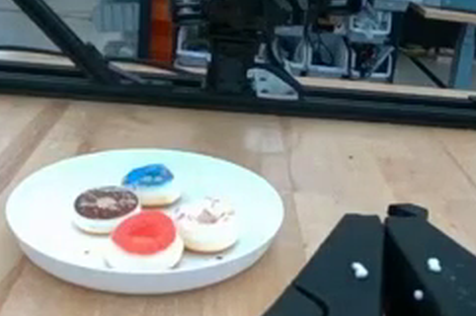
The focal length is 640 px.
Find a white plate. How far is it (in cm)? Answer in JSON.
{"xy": [66, 251], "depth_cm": 41.4}
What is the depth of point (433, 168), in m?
0.670
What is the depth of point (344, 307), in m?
0.069
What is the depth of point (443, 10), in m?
2.262
